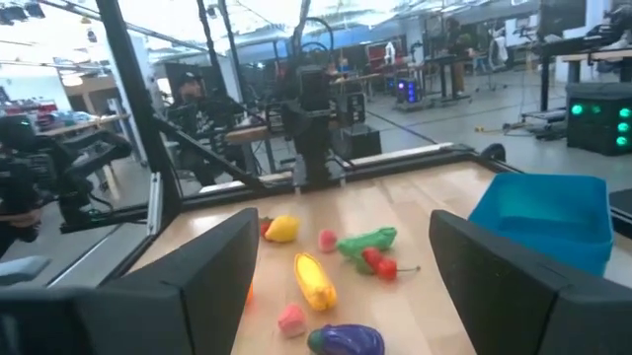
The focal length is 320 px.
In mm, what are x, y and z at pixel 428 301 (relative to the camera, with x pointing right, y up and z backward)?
(126, -139, -359)

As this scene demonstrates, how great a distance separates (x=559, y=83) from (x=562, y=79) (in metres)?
0.056

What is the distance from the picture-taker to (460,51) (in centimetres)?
479.1

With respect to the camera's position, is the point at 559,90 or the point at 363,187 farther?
the point at 559,90

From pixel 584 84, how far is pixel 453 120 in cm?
154.4

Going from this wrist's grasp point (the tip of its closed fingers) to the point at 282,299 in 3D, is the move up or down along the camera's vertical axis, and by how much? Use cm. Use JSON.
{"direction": "down", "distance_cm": 13.6}

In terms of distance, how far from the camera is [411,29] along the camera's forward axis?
4746mm

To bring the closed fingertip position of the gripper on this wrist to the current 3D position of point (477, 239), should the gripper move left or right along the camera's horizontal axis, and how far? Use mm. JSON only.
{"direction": "right", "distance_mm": 31}

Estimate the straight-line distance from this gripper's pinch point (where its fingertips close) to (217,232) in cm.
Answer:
4.5

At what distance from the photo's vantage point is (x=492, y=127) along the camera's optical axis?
3985mm

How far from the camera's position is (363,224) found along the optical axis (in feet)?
1.835

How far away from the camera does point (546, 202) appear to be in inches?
18.11

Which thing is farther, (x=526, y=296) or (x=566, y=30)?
(x=566, y=30)

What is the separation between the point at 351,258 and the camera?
45.2 cm

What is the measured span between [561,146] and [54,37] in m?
6.166

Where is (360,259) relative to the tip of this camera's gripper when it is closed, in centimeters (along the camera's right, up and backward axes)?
(4.9, -9.0, -31.2)

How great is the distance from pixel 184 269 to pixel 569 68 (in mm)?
4694

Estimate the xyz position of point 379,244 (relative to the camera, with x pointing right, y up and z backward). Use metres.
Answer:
(0.091, -0.095, -0.456)

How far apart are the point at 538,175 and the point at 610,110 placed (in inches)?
127.55

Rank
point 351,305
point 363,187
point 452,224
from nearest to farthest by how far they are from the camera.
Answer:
1. point 452,224
2. point 351,305
3. point 363,187

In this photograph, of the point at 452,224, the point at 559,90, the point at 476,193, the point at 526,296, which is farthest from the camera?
the point at 559,90

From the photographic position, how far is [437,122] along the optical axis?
14.715 ft

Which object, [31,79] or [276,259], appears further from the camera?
[31,79]

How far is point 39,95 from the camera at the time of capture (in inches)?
160.08

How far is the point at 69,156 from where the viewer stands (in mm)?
718

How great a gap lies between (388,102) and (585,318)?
17.119 feet

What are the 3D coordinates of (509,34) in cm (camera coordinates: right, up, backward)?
(277.7, 205.7, -456.7)
